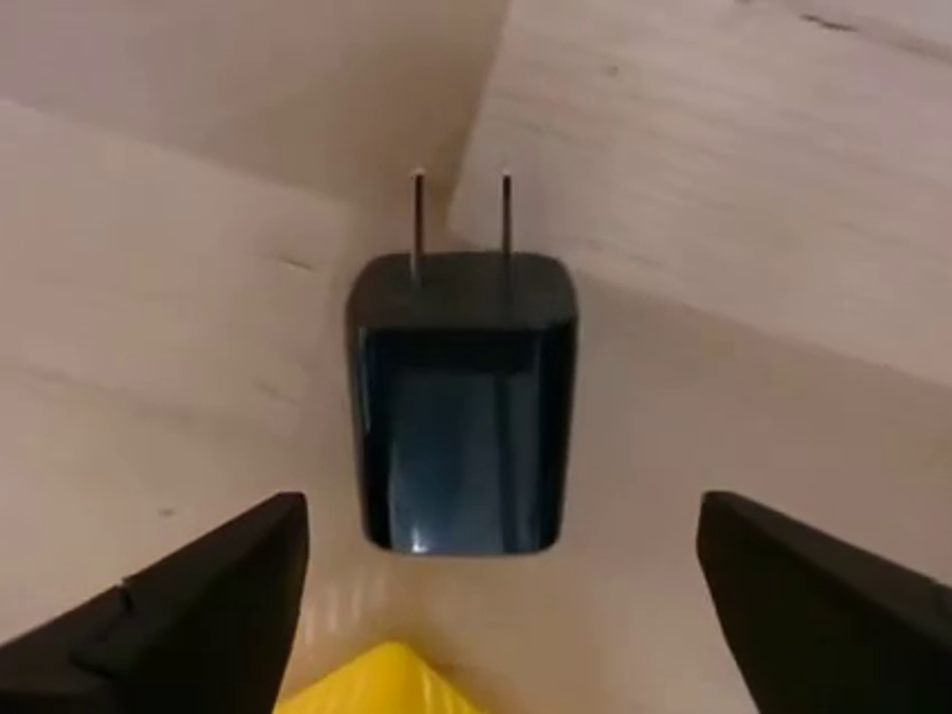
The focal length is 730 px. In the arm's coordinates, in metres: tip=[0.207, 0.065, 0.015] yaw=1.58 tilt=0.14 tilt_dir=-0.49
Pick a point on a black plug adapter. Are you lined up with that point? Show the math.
Black plug adapter: pixel (465, 403)
Going straight down, the gripper lands at: (516, 521)
Gap right in the image ≈ -0.008 m
Gap up in the image ≈ 0.020 m
Image right, in the arm's axes = (cos(yaw), sin(yaw)) = (cos(1.58), sin(1.58)) = (-0.009, 1.000)
Image up, in the arm's axes = (-sin(yaw), cos(yaw)) = (-1.000, -0.009)
Move = gap right · image right + gap up · image up = -0.008 · (-0.009, 1.000) + 0.020 · (-1.000, -0.009) = (-0.020, -0.008) m
Target = tip + move = (0.207, 0.065) + (-0.020, -0.008) = (0.187, 0.057) m
Length of the move = √((-0.020)² + (-0.008)²) = 0.022 m
Lined up (within 0.02 m)? 0.022 ≥ 0.02, so no
